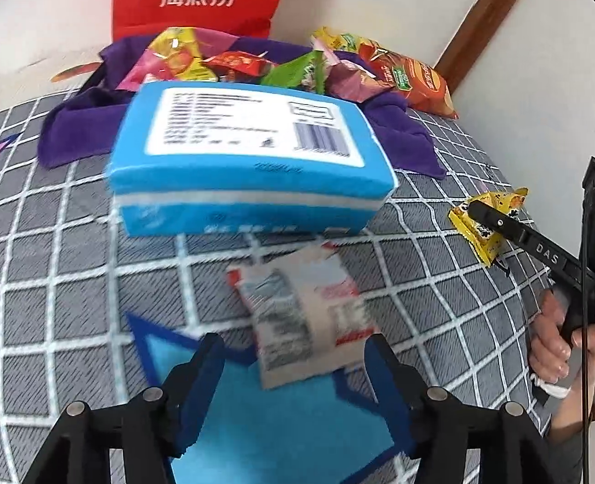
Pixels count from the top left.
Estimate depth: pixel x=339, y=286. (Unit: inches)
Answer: ~5.9 inches
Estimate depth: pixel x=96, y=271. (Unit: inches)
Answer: ~5.0 inches
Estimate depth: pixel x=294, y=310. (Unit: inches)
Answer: ~5.4 inches
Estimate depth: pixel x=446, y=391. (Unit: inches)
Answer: ~2.7 inches
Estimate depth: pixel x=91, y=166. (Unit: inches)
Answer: ~6.4 inches
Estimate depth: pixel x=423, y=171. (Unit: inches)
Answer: ~10.9 inches
